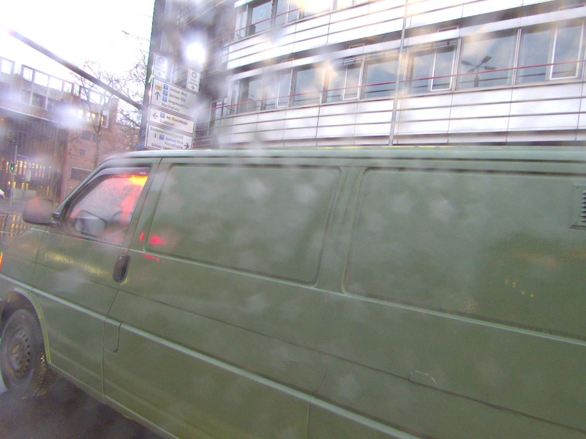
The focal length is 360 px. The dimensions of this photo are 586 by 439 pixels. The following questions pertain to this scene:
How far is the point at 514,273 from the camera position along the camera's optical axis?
1.10 m

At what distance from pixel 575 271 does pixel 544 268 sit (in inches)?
5.7

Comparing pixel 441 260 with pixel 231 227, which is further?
pixel 231 227

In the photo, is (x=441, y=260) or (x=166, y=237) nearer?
(x=441, y=260)

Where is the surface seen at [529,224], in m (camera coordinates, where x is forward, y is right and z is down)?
(1.24, 0.82, 0.02)

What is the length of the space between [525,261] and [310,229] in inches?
29.0

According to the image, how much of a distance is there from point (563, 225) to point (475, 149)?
43 cm

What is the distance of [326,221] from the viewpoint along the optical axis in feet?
4.69

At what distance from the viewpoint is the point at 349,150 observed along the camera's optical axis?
5.51 ft

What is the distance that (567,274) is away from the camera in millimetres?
1048

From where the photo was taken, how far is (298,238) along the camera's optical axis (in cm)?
147

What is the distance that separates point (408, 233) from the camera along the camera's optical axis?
136 cm

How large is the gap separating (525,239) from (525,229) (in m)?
0.03

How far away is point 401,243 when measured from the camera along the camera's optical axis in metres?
1.25

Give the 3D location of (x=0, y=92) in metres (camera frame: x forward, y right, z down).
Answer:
(57.89, -46.27, -19.29)

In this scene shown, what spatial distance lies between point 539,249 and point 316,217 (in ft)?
2.76

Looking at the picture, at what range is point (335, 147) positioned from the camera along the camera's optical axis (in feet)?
5.55

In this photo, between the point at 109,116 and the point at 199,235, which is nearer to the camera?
the point at 199,235

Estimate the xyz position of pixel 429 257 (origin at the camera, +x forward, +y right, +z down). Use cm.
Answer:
(131, 50, 13)

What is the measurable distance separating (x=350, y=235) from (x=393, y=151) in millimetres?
424

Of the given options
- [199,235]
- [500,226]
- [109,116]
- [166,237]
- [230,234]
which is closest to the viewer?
[500,226]

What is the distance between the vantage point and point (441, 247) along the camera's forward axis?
1.21 meters

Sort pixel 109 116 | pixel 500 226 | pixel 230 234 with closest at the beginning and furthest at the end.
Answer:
pixel 500 226 → pixel 230 234 → pixel 109 116
